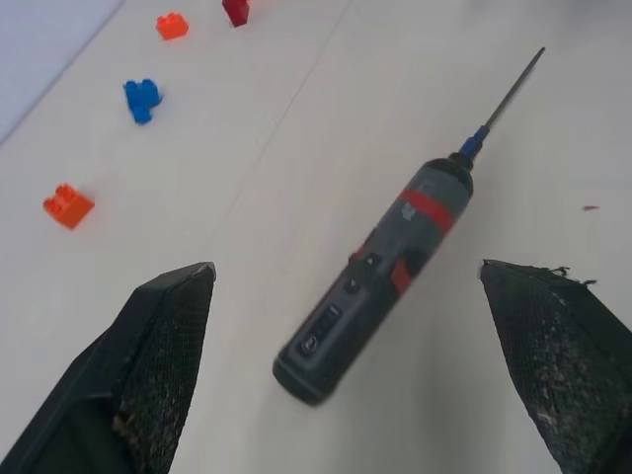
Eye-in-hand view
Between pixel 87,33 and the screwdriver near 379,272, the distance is 53.6 cm.
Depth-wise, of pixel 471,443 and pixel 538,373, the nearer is pixel 538,373.
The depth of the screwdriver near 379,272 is 19.3 cm.
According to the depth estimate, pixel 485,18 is 30.7 cm from the camera.
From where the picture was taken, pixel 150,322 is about 6.7 cm away.
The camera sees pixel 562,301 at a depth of 7.1 cm.
